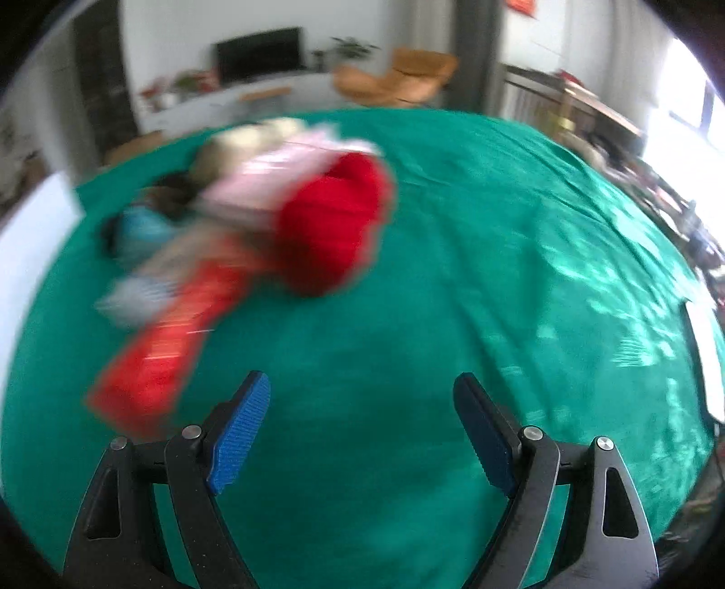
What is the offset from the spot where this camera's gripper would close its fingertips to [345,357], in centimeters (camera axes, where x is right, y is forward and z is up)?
(-0.8, 1.4, 0.7)

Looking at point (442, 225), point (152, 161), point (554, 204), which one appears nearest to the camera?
point (442, 225)

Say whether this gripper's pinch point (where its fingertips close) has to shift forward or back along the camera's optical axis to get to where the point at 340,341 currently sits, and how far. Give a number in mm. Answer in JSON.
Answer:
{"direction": "forward", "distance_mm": 20}

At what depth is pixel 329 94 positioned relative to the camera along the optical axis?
2.095 m

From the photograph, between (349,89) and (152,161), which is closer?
(152,161)

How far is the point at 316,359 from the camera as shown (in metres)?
0.143

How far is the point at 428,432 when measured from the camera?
0.117m

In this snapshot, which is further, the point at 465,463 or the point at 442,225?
the point at 442,225

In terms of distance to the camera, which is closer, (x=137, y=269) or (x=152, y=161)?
(x=137, y=269)

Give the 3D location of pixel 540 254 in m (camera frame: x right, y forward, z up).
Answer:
(0.150, 0.195, 0.039)

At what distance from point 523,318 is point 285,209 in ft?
0.507

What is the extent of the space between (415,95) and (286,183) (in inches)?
66.94

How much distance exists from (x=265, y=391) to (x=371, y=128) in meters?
0.408

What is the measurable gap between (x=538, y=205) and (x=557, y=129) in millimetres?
1894

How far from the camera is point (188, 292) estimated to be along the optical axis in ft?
0.447

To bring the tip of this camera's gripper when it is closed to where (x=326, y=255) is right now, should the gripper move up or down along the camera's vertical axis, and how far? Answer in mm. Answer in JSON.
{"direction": "up", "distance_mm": 59}

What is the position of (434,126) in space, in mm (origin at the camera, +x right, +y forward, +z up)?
(129, 401, 299)

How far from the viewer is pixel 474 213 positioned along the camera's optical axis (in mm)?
228

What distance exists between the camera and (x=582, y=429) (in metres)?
0.108

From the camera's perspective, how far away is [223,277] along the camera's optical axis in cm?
15.3

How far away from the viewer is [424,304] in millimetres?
164

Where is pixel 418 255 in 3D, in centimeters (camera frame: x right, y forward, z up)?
(4.1, 19.1, 3.2)

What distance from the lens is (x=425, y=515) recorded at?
0.092 metres

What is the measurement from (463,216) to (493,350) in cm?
12.9

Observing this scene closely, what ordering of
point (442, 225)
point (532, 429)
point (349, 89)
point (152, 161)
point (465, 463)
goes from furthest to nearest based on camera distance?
point (349, 89) > point (152, 161) > point (442, 225) > point (465, 463) > point (532, 429)

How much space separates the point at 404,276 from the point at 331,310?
0.052 m

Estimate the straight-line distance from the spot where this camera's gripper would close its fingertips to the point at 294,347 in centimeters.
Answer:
4.2
